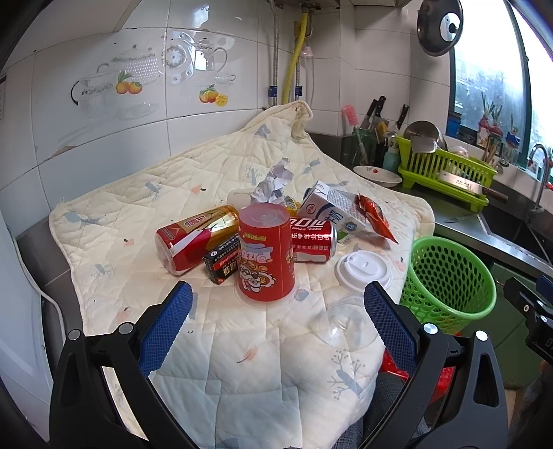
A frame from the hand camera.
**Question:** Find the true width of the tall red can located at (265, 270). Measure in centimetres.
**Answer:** 5.9 centimetres

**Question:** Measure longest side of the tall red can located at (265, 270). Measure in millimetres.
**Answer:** 120 millimetres.

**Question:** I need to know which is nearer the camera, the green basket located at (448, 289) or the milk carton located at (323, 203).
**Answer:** Looks like the milk carton.

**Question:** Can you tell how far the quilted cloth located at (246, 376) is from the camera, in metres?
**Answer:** About 0.176 metres.

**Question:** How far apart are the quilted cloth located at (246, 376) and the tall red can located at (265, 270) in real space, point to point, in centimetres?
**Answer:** approx 12.1 centimetres

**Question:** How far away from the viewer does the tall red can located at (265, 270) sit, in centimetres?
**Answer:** I'd say 23.2 centimetres.

